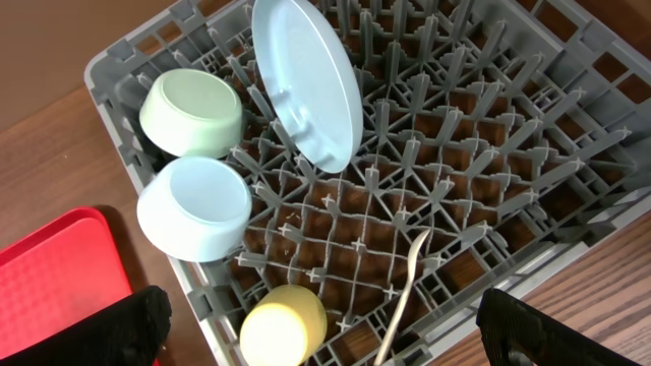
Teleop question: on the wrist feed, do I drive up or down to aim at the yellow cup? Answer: down
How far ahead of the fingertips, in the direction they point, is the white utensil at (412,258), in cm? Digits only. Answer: 21.1
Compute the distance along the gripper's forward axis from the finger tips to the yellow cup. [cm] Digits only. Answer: 12.6
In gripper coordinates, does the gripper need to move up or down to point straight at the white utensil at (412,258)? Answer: down
